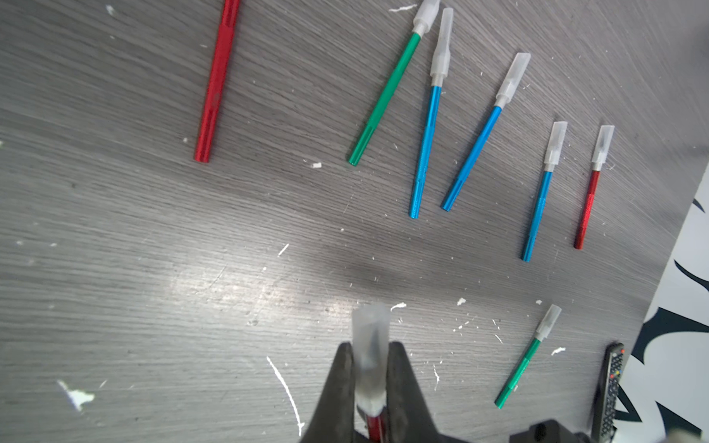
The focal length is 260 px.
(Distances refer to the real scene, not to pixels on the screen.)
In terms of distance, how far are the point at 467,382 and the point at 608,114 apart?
33.8 centimetres

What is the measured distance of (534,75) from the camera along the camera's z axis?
0.756 ft

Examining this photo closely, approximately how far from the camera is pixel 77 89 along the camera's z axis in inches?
4.80

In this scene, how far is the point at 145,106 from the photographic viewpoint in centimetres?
13.2

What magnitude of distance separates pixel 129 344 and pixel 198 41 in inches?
6.29

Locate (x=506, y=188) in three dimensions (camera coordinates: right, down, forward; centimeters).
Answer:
(15.1, -3.1, 24.9)

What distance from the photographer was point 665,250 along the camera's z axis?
455mm

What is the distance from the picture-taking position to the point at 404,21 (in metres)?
0.17

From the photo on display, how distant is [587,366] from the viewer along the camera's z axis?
1.355 feet

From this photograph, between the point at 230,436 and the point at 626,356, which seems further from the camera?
the point at 626,356

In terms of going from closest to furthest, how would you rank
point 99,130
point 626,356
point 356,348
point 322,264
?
point 356,348 → point 99,130 → point 322,264 → point 626,356

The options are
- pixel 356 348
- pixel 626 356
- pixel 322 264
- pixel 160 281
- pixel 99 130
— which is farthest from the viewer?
pixel 626 356

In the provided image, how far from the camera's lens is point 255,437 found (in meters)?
0.20

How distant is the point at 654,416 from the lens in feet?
1.59

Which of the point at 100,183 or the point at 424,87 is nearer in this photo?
the point at 100,183

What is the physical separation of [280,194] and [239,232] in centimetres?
3.3

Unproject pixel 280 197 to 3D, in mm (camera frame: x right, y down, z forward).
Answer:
(-46, -15, 168)

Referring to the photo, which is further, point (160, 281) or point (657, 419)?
point (657, 419)

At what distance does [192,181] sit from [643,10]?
48.9 centimetres

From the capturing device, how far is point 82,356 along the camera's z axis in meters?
0.15

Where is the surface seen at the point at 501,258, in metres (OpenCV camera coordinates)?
(0.156, 0.036, 0.269)

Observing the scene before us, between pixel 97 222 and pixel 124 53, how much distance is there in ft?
0.26

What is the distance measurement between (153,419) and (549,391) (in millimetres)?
476
